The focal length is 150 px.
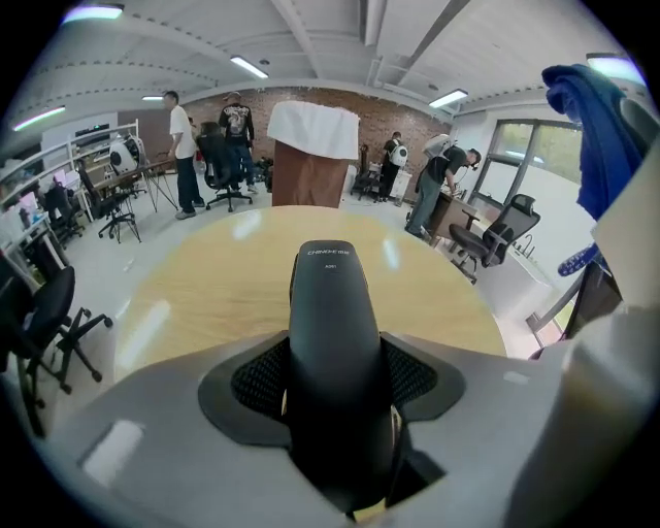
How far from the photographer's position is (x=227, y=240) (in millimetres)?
258

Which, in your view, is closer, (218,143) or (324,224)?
(324,224)

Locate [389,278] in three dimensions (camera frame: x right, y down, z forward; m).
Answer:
(0.096, 0.033, 0.255)

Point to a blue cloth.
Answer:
(598, 124)

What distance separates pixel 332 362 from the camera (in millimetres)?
88

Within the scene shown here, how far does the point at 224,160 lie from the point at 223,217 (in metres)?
0.69

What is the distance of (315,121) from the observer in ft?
1.79

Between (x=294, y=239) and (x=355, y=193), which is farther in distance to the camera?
(x=355, y=193)

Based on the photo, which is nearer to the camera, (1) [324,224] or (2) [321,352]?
(2) [321,352]

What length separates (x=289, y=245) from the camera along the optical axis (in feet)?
0.93

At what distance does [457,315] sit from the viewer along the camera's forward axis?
210 millimetres

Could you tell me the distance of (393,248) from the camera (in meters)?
0.34

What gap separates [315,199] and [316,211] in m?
0.46

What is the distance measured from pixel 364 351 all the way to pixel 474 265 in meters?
1.87

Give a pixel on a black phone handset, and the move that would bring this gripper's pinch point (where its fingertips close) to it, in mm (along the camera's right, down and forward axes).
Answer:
[332, 340], offset (-8, 0, -14)

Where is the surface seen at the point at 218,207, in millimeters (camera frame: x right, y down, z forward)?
(-1603, -723, 1829)

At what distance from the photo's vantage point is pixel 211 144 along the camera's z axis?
1236 millimetres

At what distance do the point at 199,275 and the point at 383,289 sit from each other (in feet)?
0.92

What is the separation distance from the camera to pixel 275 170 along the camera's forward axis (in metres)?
0.71
